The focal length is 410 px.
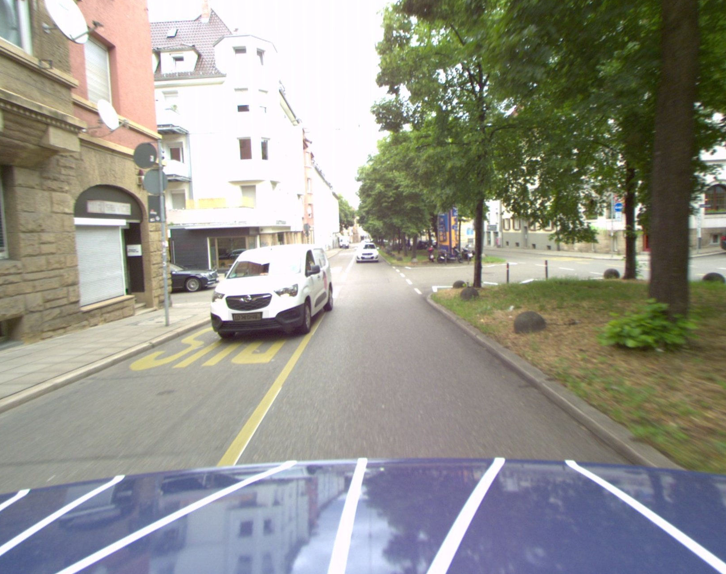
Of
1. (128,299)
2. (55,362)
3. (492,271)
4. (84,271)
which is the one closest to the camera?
(55,362)

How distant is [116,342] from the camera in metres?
8.40

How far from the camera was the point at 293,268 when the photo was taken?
927cm

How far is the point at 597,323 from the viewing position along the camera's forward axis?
7.02m

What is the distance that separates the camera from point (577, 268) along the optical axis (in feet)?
69.3

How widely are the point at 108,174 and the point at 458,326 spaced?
9286 millimetres

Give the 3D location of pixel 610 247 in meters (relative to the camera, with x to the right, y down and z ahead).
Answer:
(18.71, -3.07, 30.48)

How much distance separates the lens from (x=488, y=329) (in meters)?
7.70

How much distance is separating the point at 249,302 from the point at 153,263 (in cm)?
662

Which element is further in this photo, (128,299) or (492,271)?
(492,271)

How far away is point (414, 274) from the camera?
21.5 m

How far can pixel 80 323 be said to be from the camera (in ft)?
30.0

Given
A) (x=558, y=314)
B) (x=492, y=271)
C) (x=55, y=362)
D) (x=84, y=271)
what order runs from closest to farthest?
(x=55, y=362) < (x=558, y=314) < (x=84, y=271) < (x=492, y=271)

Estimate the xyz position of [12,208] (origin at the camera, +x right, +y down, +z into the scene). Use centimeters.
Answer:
(-641, -145, 733)

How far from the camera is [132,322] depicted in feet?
35.9

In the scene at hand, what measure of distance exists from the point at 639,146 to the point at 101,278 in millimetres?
11815

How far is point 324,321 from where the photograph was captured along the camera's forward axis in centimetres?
990

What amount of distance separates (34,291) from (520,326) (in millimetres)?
9283

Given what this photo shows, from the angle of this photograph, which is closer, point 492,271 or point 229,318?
point 229,318

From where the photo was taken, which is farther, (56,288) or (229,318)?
(56,288)

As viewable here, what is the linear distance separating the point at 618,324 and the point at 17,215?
10728 mm

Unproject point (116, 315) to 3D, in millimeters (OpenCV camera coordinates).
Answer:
(-6294, 699, 10475)

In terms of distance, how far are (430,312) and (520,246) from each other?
41.7m
